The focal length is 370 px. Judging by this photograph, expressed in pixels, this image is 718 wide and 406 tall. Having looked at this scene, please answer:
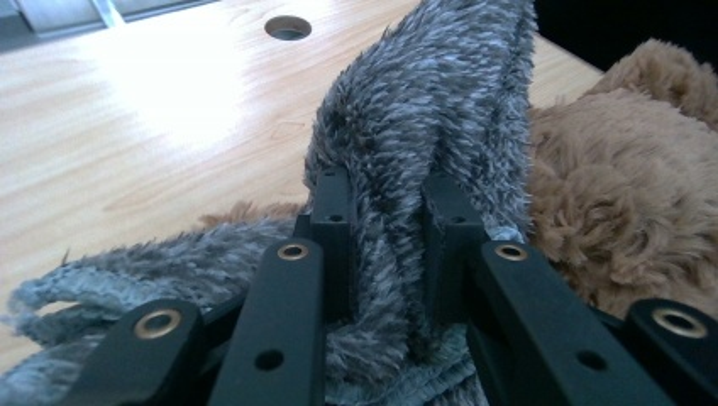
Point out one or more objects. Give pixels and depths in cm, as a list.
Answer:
- grey furry cloth (424, 127): 10.4 cm

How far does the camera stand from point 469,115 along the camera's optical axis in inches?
4.24

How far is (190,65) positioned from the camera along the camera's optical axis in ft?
1.110

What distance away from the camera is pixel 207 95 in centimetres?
31.6

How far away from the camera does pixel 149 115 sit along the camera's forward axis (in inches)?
11.59

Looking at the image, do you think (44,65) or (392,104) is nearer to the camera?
(392,104)

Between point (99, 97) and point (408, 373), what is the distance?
0.332 meters

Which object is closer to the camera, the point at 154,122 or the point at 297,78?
the point at 154,122

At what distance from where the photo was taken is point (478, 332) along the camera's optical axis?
7.8 cm

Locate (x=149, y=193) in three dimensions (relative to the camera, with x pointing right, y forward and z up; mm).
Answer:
(-144, 251, 7)

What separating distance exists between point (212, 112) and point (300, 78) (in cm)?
8.8

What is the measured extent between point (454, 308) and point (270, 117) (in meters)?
0.260

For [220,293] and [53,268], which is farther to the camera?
[53,268]

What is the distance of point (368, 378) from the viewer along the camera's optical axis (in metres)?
0.092

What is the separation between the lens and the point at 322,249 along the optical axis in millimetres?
78

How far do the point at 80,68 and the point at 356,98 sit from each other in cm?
33.1

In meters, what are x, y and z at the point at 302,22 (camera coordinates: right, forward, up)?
(-0.062, 0.401, 0.198)

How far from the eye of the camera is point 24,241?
8.74 inches
